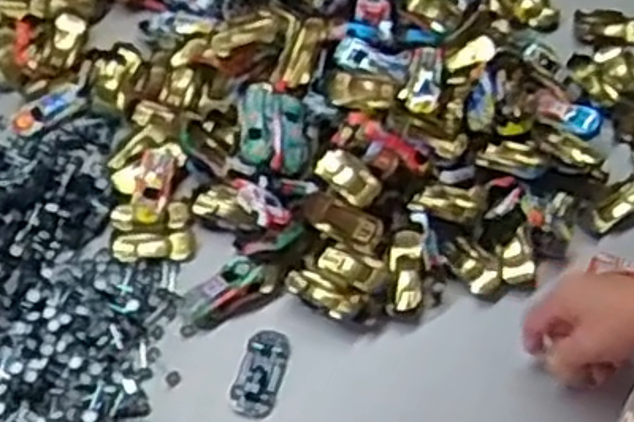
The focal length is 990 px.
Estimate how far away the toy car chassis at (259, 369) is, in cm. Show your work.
Opposite edges: (274, 330), (245, 418)
True size ≈ 7.0 cm
Apparent size = √((274 - 245)² + (418 - 330)²) = 93 px
Distance from the camera = focal length · true size / apparent size = 990 · 7.0 / 93 = 74.5 cm
